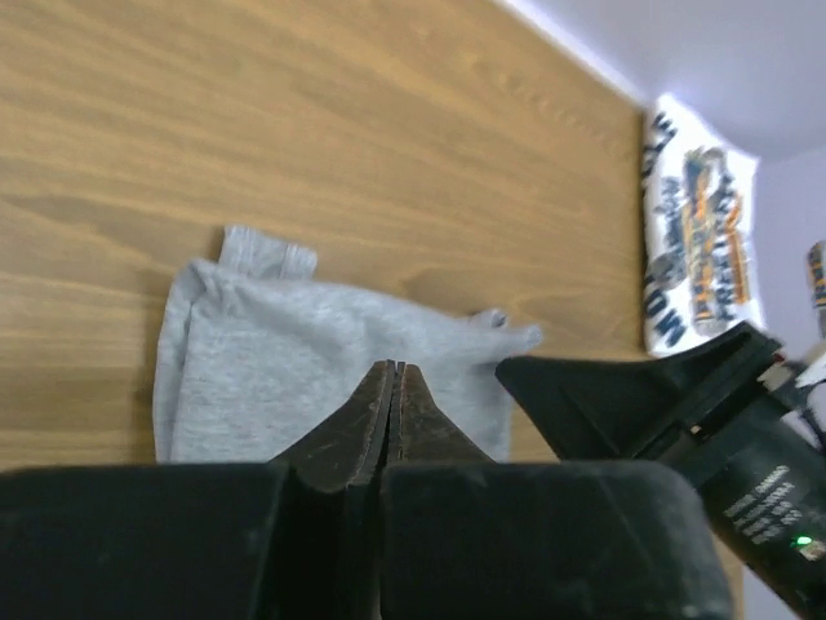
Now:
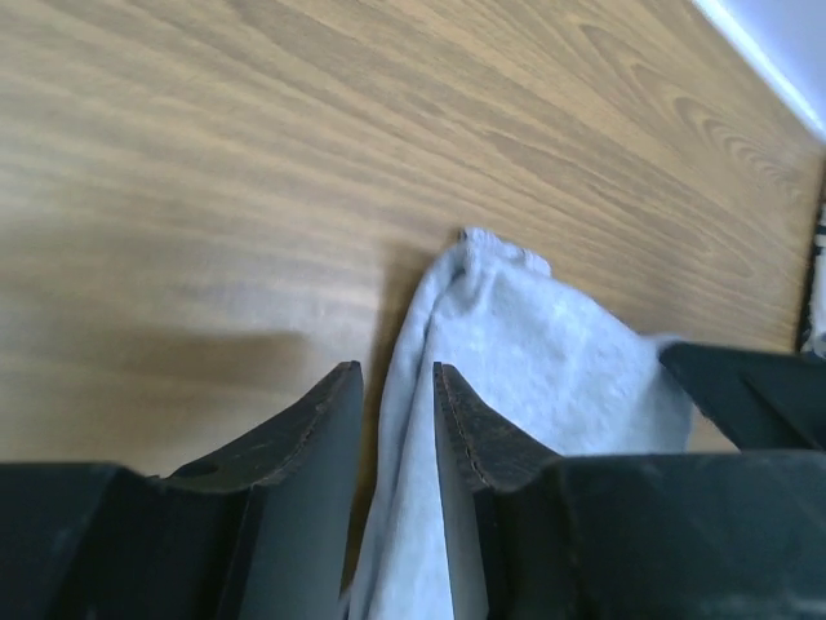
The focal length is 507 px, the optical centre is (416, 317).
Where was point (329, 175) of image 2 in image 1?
[141, 113]
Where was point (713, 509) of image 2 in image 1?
on the gripper
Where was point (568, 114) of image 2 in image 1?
[367, 71]
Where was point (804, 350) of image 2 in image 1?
[645, 276]
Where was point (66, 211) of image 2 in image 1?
out of view
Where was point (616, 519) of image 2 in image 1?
on the gripper
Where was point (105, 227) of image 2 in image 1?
out of view
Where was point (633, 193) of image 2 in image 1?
[443, 137]
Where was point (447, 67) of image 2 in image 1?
[243, 32]
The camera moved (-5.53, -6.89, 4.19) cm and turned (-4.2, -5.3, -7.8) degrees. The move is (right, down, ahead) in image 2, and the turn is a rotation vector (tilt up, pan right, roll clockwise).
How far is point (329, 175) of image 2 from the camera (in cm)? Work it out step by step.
Same point in image 1: (141, 113)
Lens distortion: small
With the camera's turn undone = (141, 113) rotated by (4.2, 5.3, 7.8) degrees = (222, 46)
Shift in y = 46 - 175 = -129 px
Pixels from centre = 46 - 317 = -271 px
Depth = (focal length * move down - pixels from centre * move ahead) / shift = (507 * (-6.89) - (-271) * 4.19) / (-129) = (-3493.23 - (-1135.49)) / (-129) = -2357.74 / (-129) = 18.3 cm
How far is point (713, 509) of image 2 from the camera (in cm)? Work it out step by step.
Same point in image 1: it moves with the camera, so can't triangulate
Depth by eye ≈ 3.2 cm
